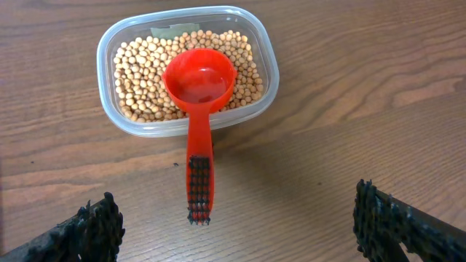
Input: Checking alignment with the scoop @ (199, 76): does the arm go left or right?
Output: left
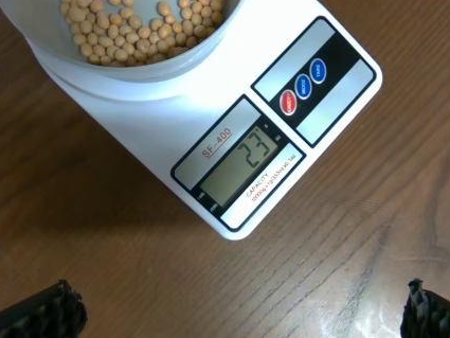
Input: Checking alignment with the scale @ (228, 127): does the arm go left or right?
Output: left
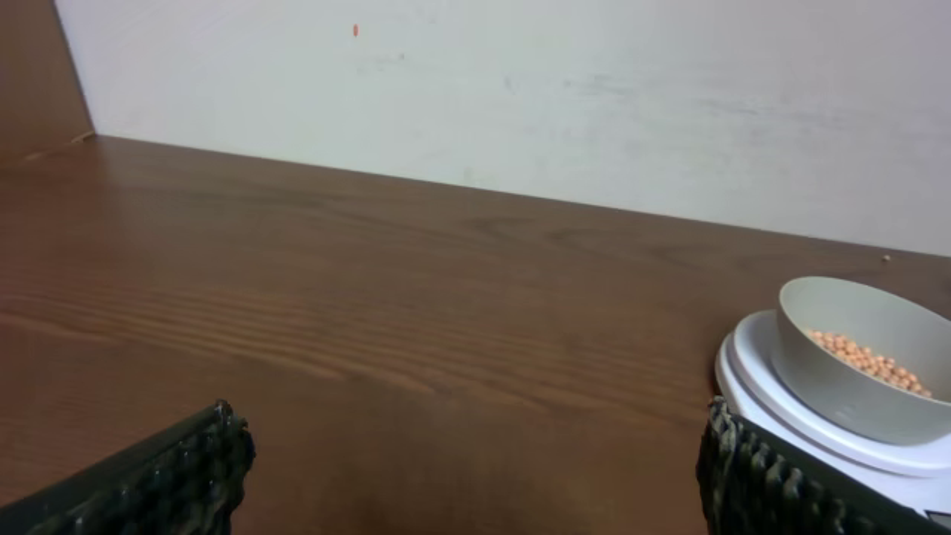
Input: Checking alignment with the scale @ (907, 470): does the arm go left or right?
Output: right
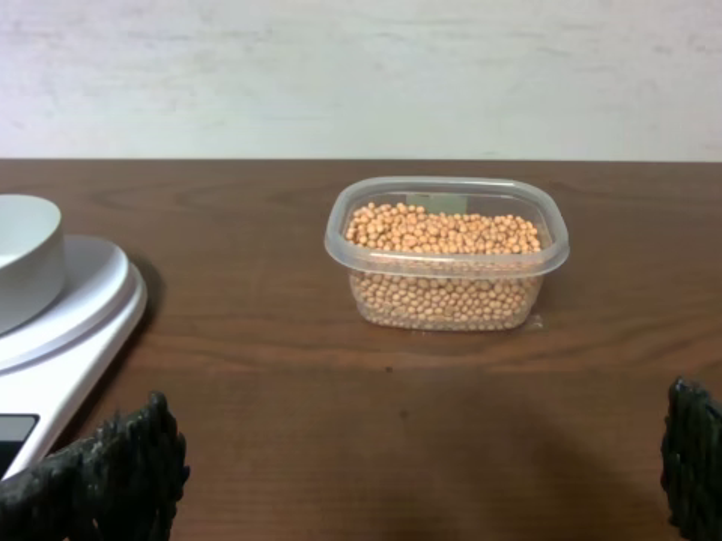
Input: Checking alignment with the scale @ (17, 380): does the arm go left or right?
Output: left
